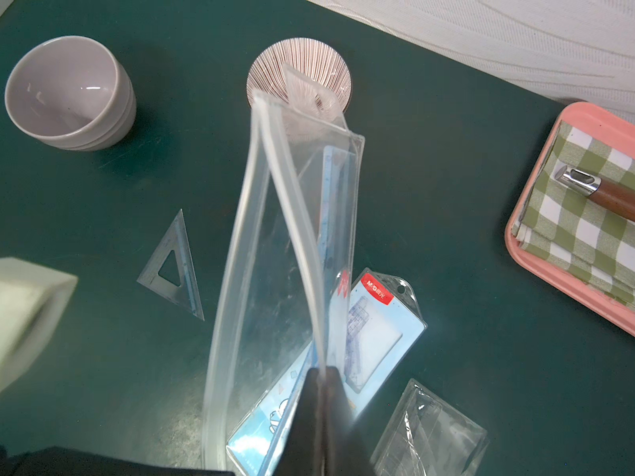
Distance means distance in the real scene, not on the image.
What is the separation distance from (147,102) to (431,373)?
1.497 ft

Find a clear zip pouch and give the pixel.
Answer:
(279, 264)

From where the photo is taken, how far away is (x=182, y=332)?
291mm

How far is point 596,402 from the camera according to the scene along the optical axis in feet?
0.903

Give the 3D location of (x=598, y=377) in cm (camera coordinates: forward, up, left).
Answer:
(28.0, -13.7, -29.5)

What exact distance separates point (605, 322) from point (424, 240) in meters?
0.209

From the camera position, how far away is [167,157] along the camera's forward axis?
0.331 m

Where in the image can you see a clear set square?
[174, 272]

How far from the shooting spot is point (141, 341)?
0.289 metres

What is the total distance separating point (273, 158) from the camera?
71mm

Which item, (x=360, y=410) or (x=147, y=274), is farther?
(x=147, y=274)

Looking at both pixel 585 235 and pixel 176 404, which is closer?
pixel 176 404

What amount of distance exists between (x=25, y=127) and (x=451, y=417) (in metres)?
0.509

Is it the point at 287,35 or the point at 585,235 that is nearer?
the point at 585,235

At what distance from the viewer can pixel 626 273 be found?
0.955 ft

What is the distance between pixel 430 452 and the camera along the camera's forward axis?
26.5 cm

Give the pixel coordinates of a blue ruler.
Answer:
[330, 193]

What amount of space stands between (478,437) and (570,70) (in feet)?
1.384

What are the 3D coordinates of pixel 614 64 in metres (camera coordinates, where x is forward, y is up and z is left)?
(0.309, 0.194, -0.355)

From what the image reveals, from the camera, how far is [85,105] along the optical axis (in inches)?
12.71
